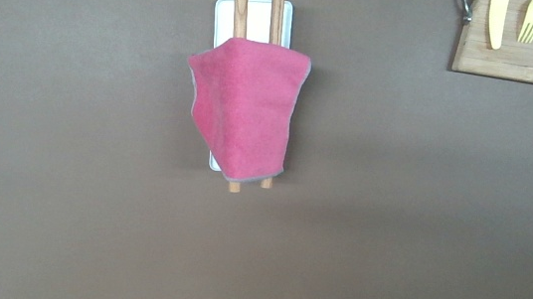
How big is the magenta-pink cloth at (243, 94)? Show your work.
True size: about 15.7 cm
Endpoints: (226, 178), (254, 42)
Size in the image = sqrt((254 - 226)^2 + (178 - 42)^2) = 139 px
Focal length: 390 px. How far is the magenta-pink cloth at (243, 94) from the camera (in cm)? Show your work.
Depth = focal length * true size / size in the image = 390 * 15.7 / 139 = 44.1 cm
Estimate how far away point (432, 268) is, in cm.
61.1
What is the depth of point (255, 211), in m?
0.599
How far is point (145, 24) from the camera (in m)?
0.540
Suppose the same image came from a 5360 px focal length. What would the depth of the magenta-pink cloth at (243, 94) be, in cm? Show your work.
Depth = focal length * true size / size in the image = 5360 * 15.7 / 139 = 605.4 cm
